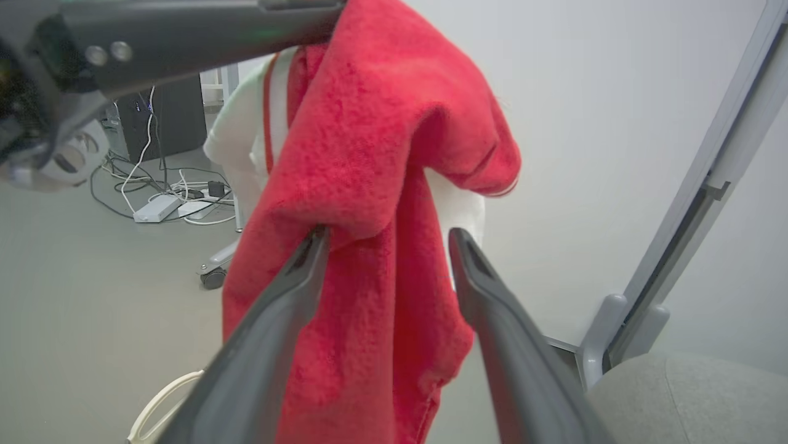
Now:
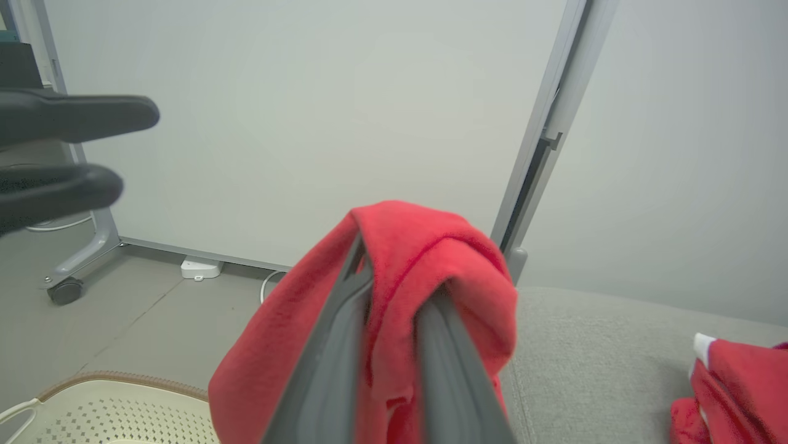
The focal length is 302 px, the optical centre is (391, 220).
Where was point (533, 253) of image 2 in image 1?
[677, 312]
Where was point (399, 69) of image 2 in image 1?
[545, 107]
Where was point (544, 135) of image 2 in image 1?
[707, 182]
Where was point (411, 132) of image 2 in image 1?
[549, 169]
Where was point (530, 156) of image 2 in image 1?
[688, 204]
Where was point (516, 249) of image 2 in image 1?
[656, 306]
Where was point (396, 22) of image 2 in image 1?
[549, 62]
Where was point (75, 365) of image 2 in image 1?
[218, 345]
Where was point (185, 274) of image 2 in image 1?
hidden
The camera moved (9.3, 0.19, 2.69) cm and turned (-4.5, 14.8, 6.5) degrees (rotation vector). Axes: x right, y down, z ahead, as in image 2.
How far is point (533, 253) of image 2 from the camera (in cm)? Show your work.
Same point in image 1: (677, 312)
Lens distortion: too large to triangulate
Depth ≈ 68.1 cm
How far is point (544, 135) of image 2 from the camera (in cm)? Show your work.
Same point in image 1: (707, 182)
Lens distortion: too large to triangulate
Depth ≈ 56.7 cm
